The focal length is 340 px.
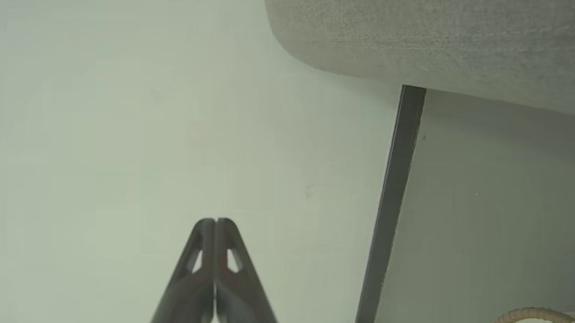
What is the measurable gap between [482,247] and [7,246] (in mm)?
804

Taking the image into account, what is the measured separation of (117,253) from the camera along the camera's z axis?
0.598 m

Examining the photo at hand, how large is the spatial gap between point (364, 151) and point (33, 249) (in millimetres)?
650

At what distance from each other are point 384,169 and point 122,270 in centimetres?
56.5

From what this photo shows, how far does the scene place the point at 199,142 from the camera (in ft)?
1.932

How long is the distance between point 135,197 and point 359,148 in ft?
1.415

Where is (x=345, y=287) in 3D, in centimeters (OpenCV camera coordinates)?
(14.0, 30.0, 80.7)

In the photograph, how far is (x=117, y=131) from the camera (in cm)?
53.7

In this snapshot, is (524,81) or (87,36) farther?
(87,36)

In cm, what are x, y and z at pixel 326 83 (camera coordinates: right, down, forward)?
(6.3, -13.1, 63.1)

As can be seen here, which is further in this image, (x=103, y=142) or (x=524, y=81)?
(x=103, y=142)

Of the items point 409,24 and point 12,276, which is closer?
point 409,24

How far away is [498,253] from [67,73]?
70.6cm

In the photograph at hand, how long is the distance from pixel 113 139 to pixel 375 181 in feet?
1.662

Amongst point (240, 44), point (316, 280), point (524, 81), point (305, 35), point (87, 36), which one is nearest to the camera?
point (524, 81)

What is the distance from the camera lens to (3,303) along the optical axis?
0.537 m

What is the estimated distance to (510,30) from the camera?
0.564 ft

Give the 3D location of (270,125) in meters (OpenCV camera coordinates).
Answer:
(-0.032, -0.062, 0.621)

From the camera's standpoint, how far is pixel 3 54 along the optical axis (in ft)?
1.477

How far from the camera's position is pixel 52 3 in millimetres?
459

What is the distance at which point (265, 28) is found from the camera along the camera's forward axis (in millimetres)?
569

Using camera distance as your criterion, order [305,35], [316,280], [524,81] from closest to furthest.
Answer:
[524,81], [305,35], [316,280]

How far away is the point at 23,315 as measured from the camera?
0.561m
